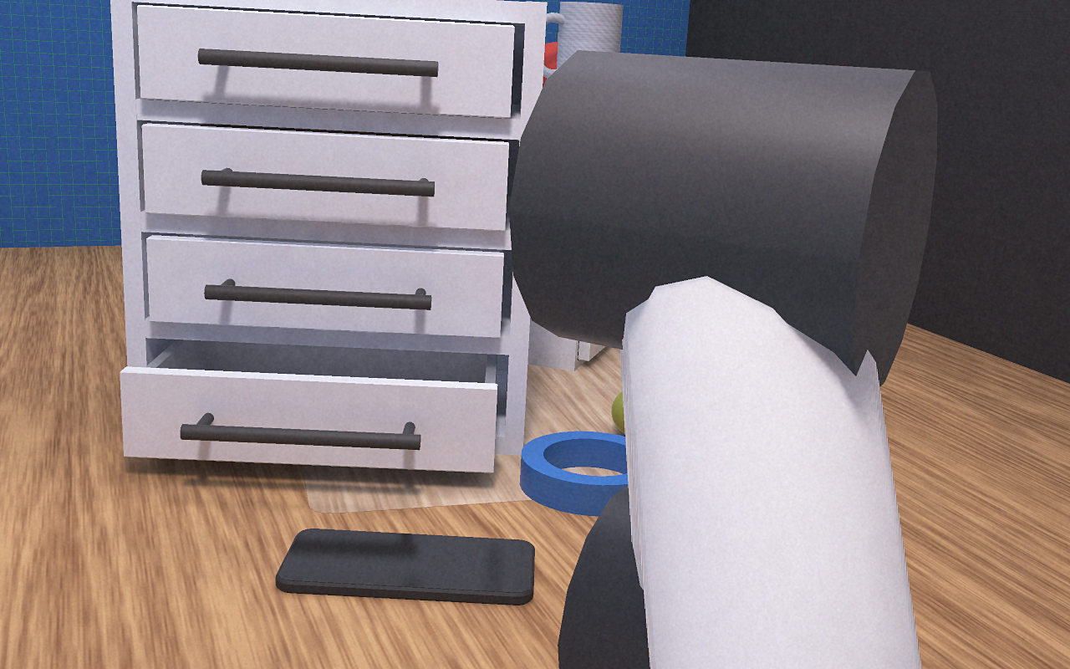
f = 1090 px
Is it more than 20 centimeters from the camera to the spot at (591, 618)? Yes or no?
yes
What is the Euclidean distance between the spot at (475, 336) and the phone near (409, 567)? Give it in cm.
distance from the spot at (475, 336) to the phone near (409, 567) is roughly 22.6 centimeters
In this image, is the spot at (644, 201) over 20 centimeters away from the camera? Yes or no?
yes
